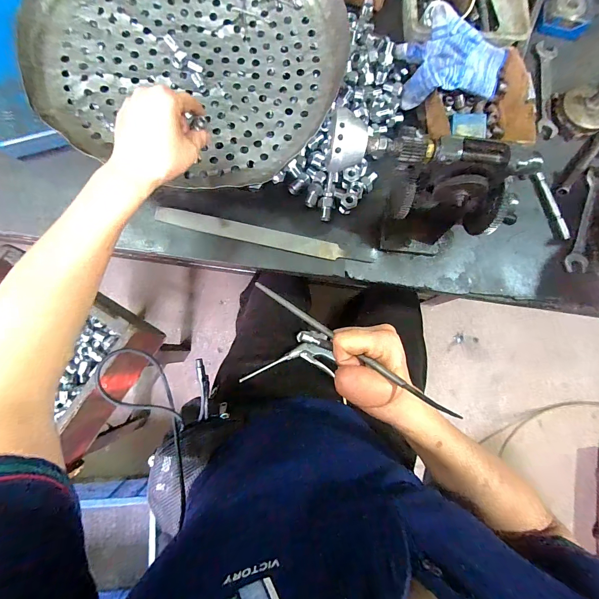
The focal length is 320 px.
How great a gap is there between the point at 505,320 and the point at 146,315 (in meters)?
1.16

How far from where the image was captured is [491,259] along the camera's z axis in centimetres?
46.2

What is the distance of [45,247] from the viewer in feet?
0.80

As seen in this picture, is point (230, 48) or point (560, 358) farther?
point (560, 358)

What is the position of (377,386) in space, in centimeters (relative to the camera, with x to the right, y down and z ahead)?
(6.2, 6.9, 25.4)

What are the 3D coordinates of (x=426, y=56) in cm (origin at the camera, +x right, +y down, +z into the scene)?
(17.8, -34.3, 44.3)

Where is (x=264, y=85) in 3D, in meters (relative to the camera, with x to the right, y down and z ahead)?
(-0.047, -0.286, 0.416)

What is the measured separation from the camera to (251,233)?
436mm

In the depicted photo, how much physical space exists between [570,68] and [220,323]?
0.96 m

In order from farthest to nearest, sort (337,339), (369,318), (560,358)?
(560,358), (369,318), (337,339)

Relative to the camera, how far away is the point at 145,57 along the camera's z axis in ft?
1.35

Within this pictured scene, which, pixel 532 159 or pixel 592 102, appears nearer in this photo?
pixel 532 159

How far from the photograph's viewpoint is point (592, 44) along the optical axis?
1.704ft

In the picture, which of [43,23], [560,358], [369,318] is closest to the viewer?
[43,23]

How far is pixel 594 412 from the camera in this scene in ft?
3.46

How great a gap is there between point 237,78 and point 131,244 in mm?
264

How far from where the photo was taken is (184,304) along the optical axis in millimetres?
980

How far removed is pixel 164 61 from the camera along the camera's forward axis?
16.29 inches

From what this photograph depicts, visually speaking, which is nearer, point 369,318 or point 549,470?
point 369,318

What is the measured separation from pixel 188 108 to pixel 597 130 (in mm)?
602

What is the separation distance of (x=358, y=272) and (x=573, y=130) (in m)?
0.42

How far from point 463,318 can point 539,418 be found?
1.279 ft

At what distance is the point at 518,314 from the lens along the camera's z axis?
1033 millimetres
